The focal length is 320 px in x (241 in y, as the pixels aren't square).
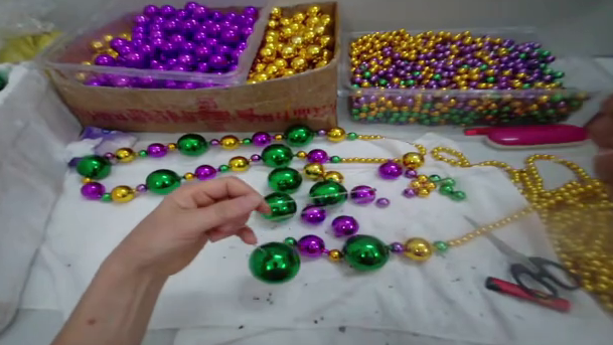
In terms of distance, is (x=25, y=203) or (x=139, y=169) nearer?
(x=25, y=203)

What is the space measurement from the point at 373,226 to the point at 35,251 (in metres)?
0.50

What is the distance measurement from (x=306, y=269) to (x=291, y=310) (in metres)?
0.07

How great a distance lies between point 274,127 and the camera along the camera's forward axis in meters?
0.62

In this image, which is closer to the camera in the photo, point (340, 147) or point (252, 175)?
point (252, 175)

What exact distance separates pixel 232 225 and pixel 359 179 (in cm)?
34.0

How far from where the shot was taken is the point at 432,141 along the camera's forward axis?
0.64 metres

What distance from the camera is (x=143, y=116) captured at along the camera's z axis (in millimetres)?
582

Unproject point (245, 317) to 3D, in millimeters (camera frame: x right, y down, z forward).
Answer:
(-74, 228, 395)

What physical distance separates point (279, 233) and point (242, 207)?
25.7cm

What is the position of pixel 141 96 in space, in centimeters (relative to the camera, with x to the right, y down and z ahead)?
(-28.2, -17.4, 51.1)

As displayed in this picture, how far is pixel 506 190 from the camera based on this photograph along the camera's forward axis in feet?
1.77

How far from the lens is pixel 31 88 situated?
0.50 meters

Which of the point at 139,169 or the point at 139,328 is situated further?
the point at 139,169

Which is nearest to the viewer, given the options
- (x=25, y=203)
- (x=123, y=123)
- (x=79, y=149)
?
(x=25, y=203)

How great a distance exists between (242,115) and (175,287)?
0.38 m

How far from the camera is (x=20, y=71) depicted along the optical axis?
0.49 meters

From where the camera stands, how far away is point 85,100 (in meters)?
0.55

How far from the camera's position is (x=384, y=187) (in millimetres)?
549

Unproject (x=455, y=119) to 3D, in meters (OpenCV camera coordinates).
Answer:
(0.291, -0.142, 0.673)

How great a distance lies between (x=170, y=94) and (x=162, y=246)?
1.276 ft

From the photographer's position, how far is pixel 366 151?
2.032 ft

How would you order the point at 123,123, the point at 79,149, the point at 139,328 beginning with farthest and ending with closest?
the point at 123,123, the point at 79,149, the point at 139,328
